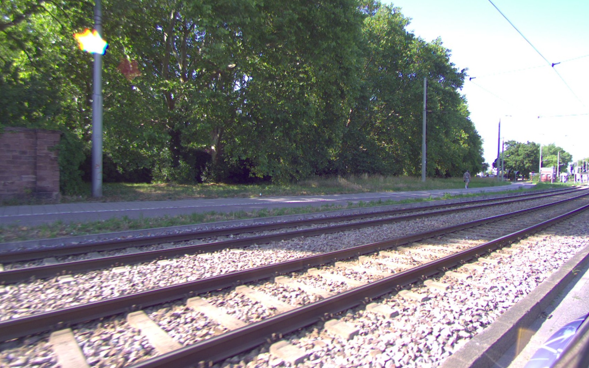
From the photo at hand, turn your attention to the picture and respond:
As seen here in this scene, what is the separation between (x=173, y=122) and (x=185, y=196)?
7.53m

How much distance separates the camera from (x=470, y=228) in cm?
950

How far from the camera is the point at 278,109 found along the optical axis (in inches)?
715

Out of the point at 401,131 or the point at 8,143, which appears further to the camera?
the point at 401,131

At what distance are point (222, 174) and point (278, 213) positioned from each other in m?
18.8

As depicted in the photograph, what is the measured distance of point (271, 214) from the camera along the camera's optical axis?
403 inches

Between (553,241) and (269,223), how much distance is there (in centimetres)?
632

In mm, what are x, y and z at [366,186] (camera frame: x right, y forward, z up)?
(4807, 22852, -185)

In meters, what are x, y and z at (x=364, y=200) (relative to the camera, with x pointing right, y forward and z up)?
(2.93, 14.28, -0.67)

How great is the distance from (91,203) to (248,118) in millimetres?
9506

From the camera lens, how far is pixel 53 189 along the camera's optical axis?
35.2ft

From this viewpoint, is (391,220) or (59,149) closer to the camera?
(391,220)

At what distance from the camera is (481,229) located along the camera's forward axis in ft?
30.3

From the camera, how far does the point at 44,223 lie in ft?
22.8

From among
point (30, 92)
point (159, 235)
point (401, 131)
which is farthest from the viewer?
point (401, 131)

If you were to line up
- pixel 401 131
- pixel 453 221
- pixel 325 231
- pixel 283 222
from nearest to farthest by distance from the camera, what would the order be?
1. pixel 325 231
2. pixel 283 222
3. pixel 453 221
4. pixel 401 131

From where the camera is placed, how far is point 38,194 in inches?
411

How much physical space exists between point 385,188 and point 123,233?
1901 cm

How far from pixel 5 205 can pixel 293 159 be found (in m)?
22.2

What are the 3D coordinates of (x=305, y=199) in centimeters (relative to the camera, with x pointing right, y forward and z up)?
(48, 1469, -66)

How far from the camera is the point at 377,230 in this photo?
8.30m

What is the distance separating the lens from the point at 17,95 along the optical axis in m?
10.5
